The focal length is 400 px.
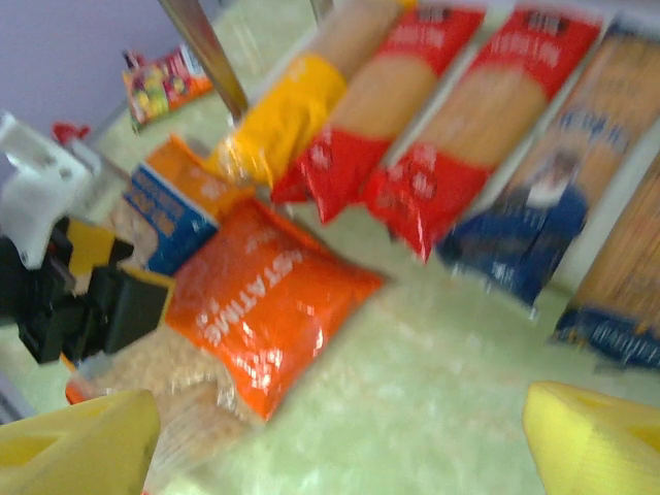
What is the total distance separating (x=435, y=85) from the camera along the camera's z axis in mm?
382

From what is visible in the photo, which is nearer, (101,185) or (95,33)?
(101,185)

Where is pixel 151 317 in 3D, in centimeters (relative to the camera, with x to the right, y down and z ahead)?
(-12.9, 4.9, 28.3)

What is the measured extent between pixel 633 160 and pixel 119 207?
491 millimetres

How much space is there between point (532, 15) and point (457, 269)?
26.7 cm

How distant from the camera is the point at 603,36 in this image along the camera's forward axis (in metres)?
0.353

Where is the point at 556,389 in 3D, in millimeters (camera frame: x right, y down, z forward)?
(46, 29, 83)

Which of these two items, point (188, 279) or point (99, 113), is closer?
point (188, 279)

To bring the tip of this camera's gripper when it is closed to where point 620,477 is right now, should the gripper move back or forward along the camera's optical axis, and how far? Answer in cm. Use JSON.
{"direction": "back", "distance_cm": 3.0}

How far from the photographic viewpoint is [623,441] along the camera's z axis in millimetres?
63

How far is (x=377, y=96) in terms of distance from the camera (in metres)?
0.364

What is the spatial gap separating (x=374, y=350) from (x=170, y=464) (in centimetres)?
18.7

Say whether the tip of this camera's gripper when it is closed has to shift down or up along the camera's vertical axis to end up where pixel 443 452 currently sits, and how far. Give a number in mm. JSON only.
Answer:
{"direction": "down", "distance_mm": 120}

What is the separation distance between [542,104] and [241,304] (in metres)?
0.308

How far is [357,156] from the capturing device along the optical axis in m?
0.340

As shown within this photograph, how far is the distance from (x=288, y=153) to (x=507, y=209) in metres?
0.195

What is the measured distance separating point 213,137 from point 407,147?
31.3 centimetres

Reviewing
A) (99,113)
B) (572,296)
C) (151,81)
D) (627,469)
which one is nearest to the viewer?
(627,469)

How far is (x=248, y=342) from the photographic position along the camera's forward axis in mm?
332

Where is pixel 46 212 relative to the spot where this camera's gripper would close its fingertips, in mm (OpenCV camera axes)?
(-168, -57, 137)

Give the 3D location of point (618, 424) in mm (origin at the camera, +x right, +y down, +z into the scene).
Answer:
(49, 30, 68)

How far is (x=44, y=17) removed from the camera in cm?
57.4

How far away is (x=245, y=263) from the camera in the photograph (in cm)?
36.6

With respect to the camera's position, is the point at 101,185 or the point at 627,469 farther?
the point at 101,185

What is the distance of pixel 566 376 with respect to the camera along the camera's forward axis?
31.1 centimetres

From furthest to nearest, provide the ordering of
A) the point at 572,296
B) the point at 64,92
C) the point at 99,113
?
the point at 99,113 → the point at 64,92 → the point at 572,296

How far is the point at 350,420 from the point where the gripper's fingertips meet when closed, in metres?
0.263
